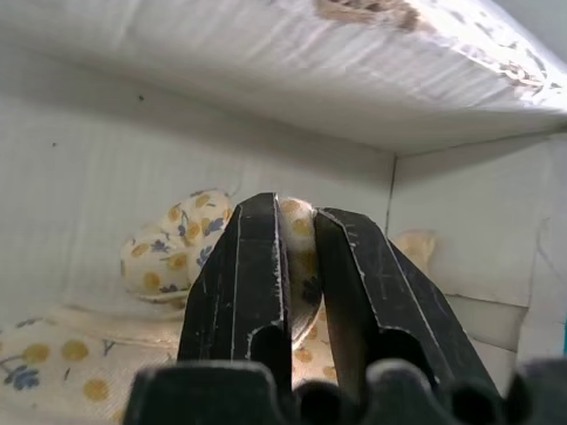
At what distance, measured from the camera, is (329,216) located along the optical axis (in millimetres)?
94

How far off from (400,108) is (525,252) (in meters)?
0.068

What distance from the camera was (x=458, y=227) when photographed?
19.8 cm

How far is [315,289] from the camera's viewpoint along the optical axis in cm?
9.1

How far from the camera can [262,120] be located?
0.201 m

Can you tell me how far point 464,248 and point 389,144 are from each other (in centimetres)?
5.8

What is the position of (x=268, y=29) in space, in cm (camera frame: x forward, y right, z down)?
(11.5, -0.4, -4.6)

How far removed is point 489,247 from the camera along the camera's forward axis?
0.181 metres

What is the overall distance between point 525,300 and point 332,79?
0.103 meters

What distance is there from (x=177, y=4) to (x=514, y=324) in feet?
0.498

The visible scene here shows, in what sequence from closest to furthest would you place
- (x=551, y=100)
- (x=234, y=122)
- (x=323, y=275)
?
(x=323, y=275) → (x=551, y=100) → (x=234, y=122)

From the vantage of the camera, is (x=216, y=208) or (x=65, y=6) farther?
(x=216, y=208)

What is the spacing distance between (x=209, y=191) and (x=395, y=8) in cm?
10.8

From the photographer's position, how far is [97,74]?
164 millimetres

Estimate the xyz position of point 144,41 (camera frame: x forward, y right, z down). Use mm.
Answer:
(134, -41, -51)

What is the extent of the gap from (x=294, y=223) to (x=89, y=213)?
0.097 m

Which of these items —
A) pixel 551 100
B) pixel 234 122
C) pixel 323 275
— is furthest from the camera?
pixel 234 122

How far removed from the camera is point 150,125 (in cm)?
17.5

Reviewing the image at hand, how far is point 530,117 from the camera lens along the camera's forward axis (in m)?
0.154

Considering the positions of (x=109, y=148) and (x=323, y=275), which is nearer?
(x=323, y=275)

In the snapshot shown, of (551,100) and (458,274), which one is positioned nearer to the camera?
(551,100)

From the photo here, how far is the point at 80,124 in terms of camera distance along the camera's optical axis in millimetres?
162

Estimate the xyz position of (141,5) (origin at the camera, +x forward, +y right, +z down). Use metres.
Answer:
(0.113, -0.036, -0.052)
